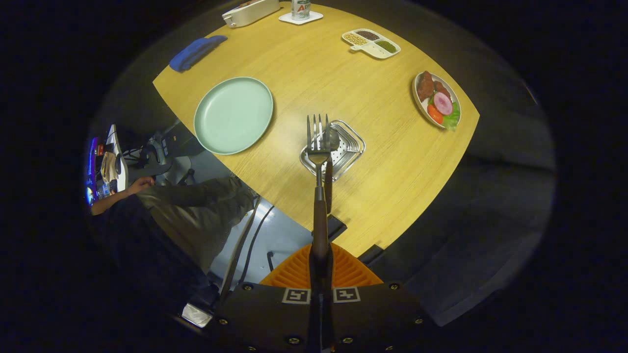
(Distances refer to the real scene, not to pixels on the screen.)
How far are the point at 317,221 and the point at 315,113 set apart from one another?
28.0 cm

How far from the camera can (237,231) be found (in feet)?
3.654

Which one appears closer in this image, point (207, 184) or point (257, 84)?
point (257, 84)

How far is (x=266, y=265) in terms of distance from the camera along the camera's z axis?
1.184 meters

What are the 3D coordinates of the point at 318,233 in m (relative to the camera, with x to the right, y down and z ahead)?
(0.000, 0.050, 0.132)

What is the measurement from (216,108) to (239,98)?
67 millimetres

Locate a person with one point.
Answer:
(162, 206)

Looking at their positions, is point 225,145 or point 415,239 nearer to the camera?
point 225,145

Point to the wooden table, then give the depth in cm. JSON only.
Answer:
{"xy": [343, 88], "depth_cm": 31.0}

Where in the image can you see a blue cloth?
[196,52]

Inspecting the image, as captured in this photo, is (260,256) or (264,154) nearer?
(264,154)

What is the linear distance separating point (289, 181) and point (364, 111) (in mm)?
252

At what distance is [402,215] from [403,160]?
0.561 ft

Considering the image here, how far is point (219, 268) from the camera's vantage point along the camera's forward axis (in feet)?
3.812

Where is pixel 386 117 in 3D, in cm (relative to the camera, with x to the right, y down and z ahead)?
(16.2, -17.8, 33.0)

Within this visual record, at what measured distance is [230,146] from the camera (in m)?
0.321

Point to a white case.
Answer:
(250, 12)

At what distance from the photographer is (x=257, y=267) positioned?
1.185m

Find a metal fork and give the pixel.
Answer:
(319, 147)

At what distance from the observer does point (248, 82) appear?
0.275 m

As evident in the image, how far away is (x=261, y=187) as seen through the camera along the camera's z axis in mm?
356

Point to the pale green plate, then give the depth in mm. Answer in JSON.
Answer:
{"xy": [234, 114], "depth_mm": 305}

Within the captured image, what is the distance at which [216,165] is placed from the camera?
103.4 centimetres
